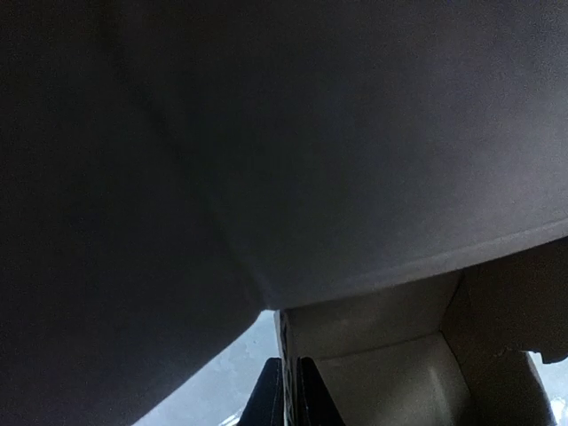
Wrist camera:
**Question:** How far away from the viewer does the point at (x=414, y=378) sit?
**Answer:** 17.5 centimetres

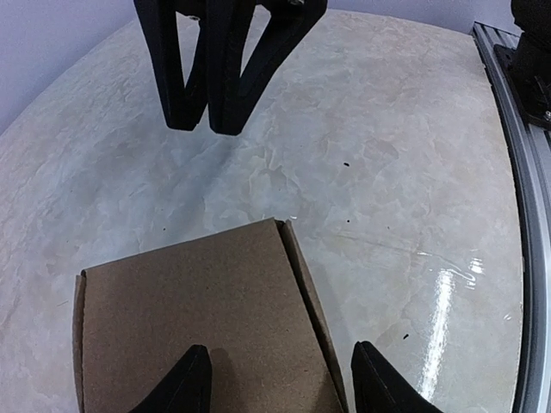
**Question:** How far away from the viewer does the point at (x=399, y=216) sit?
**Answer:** 20.4 centimetres

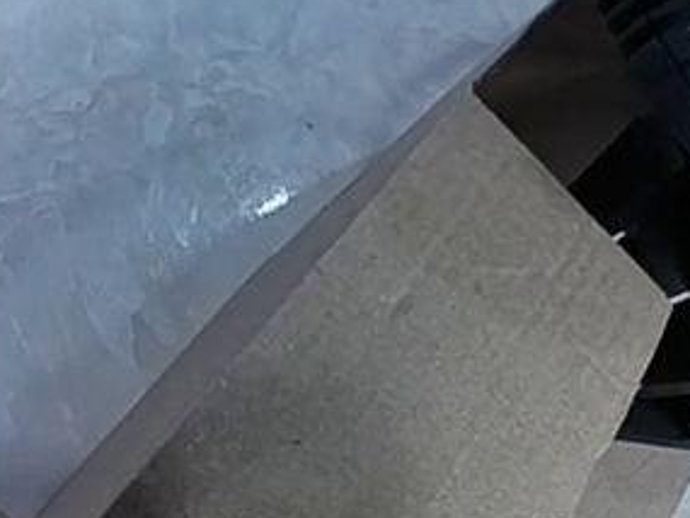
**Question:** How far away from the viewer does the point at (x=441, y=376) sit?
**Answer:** 12.6 centimetres

